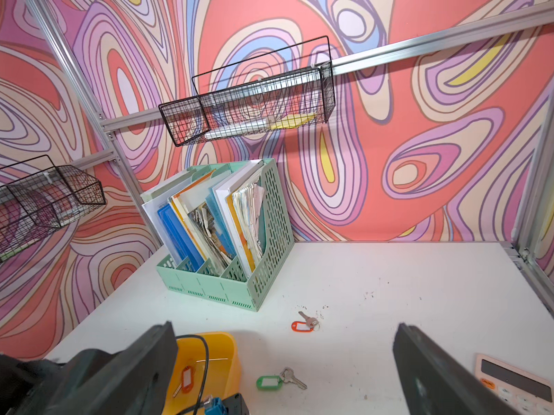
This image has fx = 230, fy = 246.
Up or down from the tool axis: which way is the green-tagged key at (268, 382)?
Down
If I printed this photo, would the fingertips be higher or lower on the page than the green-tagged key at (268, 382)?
Higher
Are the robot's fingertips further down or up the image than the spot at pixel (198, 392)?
Up
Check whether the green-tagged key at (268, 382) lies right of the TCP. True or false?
False
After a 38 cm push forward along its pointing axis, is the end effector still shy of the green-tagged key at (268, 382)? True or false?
False
